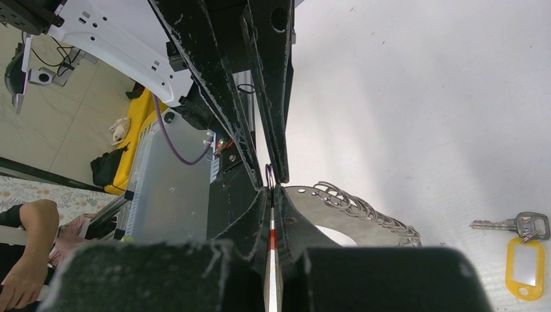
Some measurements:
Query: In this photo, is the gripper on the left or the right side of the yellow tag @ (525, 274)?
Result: left
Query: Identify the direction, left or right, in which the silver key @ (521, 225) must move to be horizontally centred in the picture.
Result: left
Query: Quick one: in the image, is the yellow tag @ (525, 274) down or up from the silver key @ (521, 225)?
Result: down
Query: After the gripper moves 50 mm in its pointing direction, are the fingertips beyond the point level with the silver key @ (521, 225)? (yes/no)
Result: Yes.
